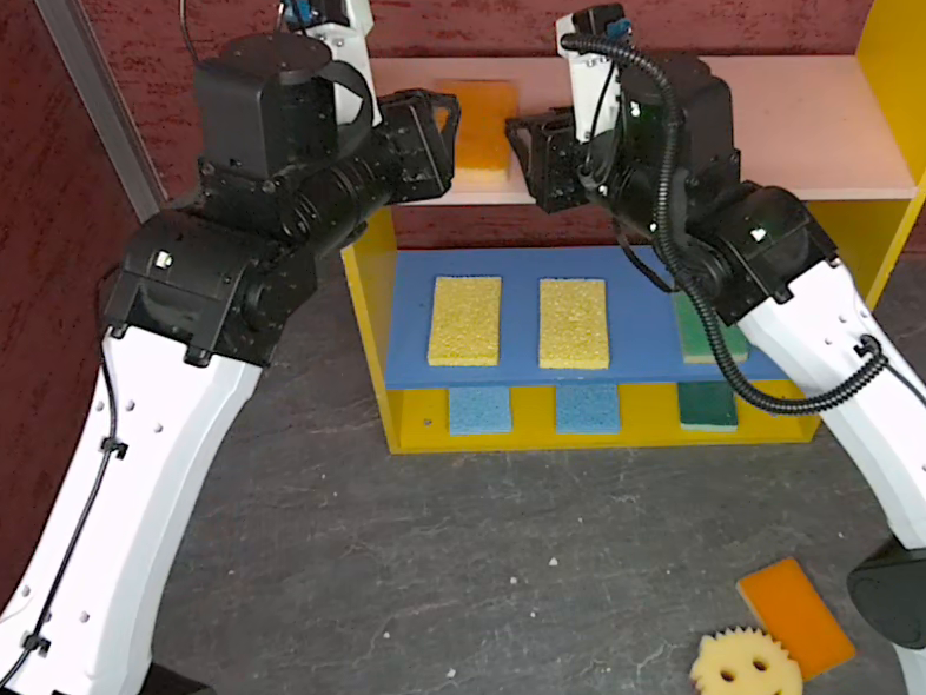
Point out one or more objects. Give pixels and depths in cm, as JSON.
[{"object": "yellow smiley face sponge", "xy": [743, 682], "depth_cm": 82.5}]
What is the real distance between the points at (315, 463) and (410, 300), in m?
0.229
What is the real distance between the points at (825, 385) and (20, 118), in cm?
86.8
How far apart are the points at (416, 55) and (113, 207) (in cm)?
46.7
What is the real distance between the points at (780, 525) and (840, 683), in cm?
17.6
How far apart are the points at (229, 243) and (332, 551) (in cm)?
60.0
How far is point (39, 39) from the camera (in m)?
0.954
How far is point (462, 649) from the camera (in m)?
0.877
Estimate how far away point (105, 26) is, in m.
0.995
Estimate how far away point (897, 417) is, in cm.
51.7
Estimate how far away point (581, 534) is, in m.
0.964
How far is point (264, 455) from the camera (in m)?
1.020
